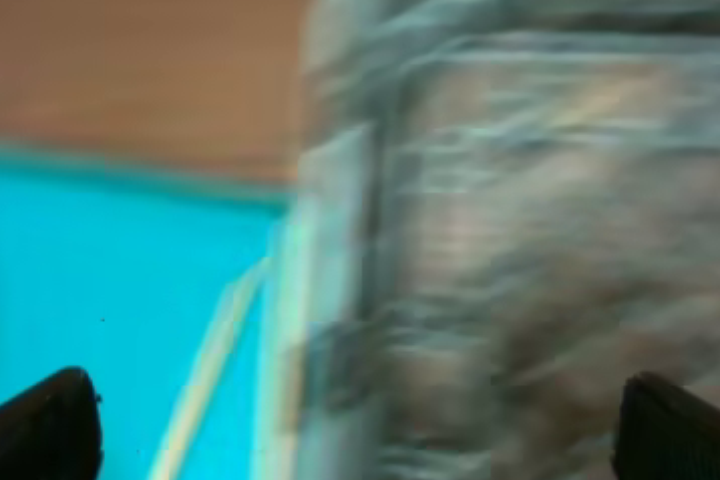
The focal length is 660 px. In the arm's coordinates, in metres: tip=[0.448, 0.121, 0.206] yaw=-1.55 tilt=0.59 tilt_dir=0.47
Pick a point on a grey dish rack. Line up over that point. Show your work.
Grey dish rack: at (664, 149)
Spot straight below the gripper: (484, 287)
Error right in the picture ≈ 0.074 m
Error up in the picture ≈ 0.058 m
Picture right, in the arm's axes = (cos(yaw), sin(yaw)) = (cos(-1.55), sin(-1.55)) = (0.021, -1.000)
Picture up, in the arm's axes = (-sin(yaw), cos(yaw)) = (1.000, 0.021)
Move = error right · picture right + error up · picture up = 0.074 · (0.021, -1.000) + 0.058 · (1.000, 0.021) = (0.060, -0.073) m
Target = tip + move = (0.448, 0.121) + (0.060, -0.073) = (0.508, 0.048) m
Distance to move = √(0.060² + (-0.073)²) = 0.094 m
Already lined up (within 0.02 m)? 0.094 ≥ 0.02, so no
